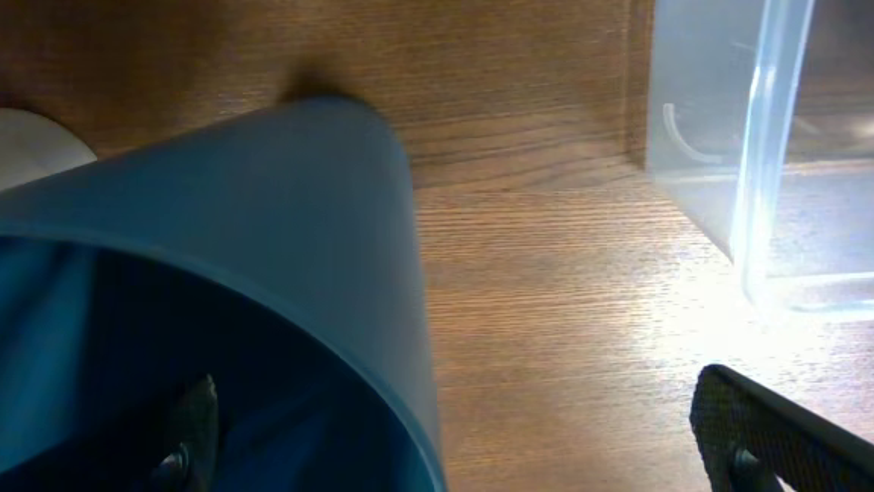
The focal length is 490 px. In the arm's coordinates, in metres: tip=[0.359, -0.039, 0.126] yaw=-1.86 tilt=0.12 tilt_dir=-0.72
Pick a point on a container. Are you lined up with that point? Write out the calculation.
Container: pixel (853, 82)
Where the gripper would land: (446, 189)
Gap right in the picture ≈ 0.180 m
Gap up in the picture ≈ 0.049 m
Picture right, in the arm's axes = (cos(yaw), sin(yaw)) = (cos(-1.86), sin(-1.86)) = (-0.285, -0.958)
Picture up, in the arm's axes = (-sin(yaw), cos(yaw)) = (0.958, -0.285)
Move = gap right × picture right + gap up × picture up = 0.180 × (-0.285, -0.958) + 0.049 × (0.958, -0.285) = (-0.004, -0.186) m
Target = tip + move = (0.359, -0.039) + (-0.004, -0.186) = (0.355, -0.225) m
Length of the move = √((-0.004)² + (-0.186)²) = 0.186 m
Lined up (within 0.02 m)? 0.186 ≥ 0.02, so no
